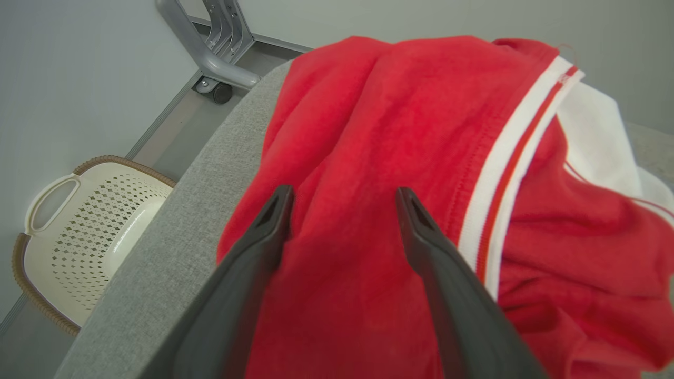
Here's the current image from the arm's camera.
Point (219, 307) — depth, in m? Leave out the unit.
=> 0.065
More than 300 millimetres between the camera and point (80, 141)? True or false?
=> True.
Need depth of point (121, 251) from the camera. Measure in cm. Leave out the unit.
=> 46.5
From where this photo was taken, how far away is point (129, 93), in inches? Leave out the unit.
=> 16.2
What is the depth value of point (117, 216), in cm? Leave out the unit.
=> 45.1
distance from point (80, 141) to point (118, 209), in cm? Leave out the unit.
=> 12.9
